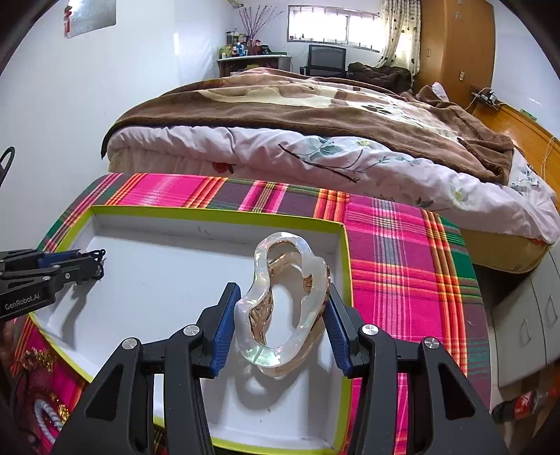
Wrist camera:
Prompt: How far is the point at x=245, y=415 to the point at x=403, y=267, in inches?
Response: 7in

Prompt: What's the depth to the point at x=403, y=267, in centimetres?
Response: 17cm

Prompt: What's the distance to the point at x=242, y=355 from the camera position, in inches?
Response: 5in

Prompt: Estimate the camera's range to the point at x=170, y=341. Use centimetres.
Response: 7cm

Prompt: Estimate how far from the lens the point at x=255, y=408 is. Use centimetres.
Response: 10cm

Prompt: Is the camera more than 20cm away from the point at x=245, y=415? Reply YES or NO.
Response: NO

